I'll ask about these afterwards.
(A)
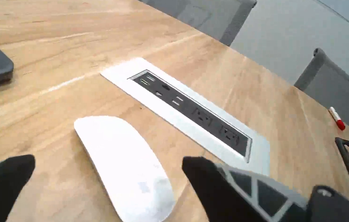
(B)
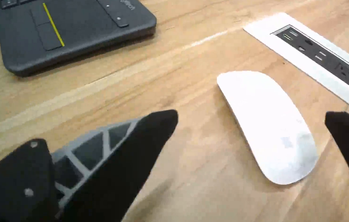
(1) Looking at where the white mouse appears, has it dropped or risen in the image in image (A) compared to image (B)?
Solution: dropped
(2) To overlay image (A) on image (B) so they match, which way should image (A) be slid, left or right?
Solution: right
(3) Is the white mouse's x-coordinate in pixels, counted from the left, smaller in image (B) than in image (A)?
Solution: no
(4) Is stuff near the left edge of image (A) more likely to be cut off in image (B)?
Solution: no
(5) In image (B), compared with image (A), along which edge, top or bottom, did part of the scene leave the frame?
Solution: top
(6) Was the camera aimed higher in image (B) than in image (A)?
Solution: no
